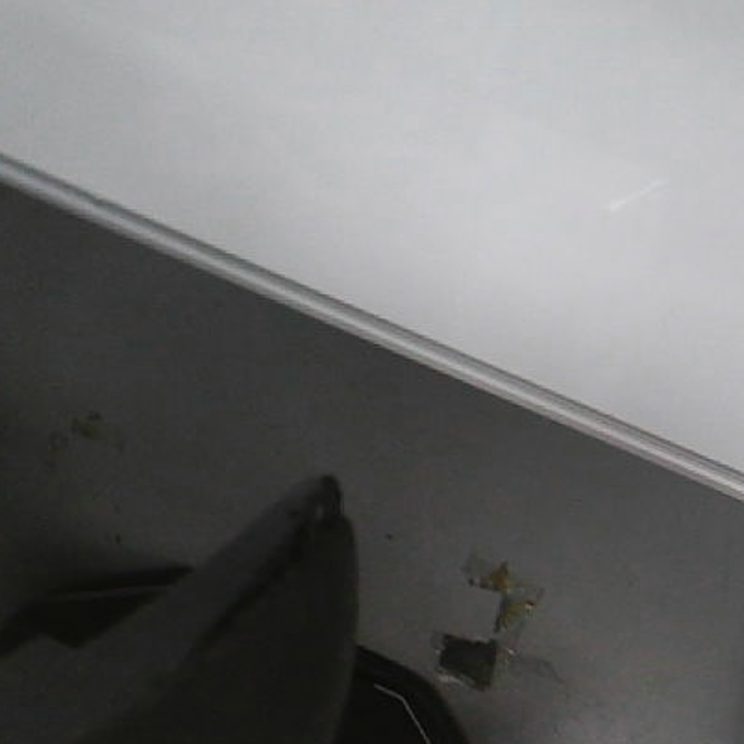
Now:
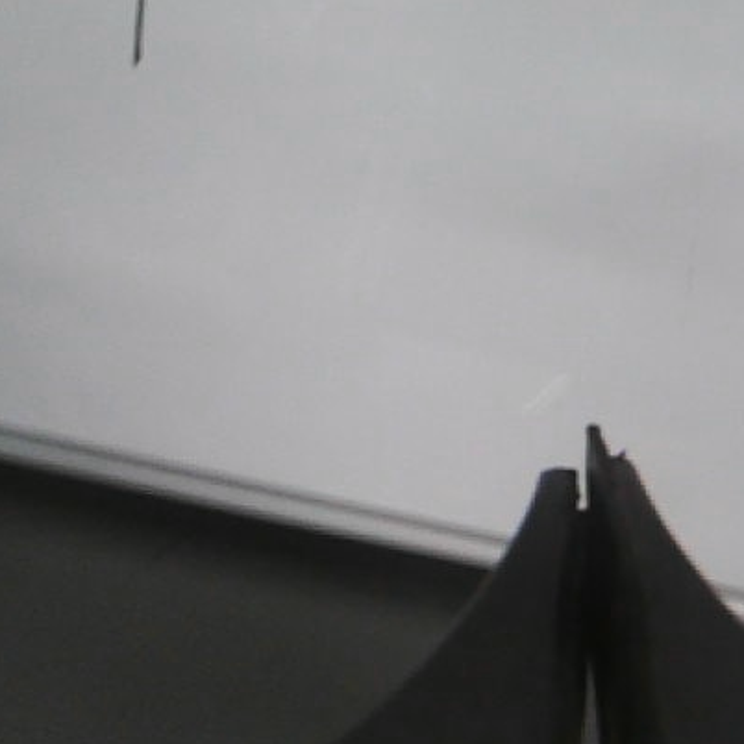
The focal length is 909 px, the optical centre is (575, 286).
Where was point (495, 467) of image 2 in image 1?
[596, 352]
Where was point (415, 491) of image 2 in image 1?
[515, 355]
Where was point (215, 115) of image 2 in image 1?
out of view
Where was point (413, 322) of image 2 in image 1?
[538, 206]
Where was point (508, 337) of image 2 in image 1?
[632, 240]
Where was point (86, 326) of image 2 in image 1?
[211, 142]
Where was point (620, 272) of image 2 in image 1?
out of view
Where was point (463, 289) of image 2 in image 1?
[595, 185]
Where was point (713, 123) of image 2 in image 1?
out of view
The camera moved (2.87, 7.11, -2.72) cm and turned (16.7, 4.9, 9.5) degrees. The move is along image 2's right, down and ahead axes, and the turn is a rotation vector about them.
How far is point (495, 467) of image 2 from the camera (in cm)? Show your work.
Same point in image 1: (596, 352)
Lens distortion: small
With the camera's turn undone = (596, 352) rotated by (-16.7, -4.9, -9.5) degrees = (551, 633)
Shift in y = 633 - 467 = 166 px
Pixels from centre = 633 - 286 = 347 px
Depth = (focal length × move down - pixels from centre × move ahead) / shift = (909 × 7.11 - 347 × (-2.72)) / 166 = (6462.99 - (-943.84)) / 166 = 7406.83 / 166 = 44.6 cm
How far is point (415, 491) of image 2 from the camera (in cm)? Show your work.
Same point in image 1: (515, 355)
Lens distortion: small
With the camera's turn undone = (515, 355) rotated by (-16.7, -4.9, -9.5) degrees = (466, 653)
Shift in y = 653 - 491 = 162 px
Pixels from centre = 653 - 286 = 367 px
Depth = (focal length × move down - pixels from centre × move ahead) / shift = (909 × 7.11 - 367 × (-2.72)) / 162 = (6462.99 - (-998.24)) / 162 = 7461.23 / 162 = 46.1 cm
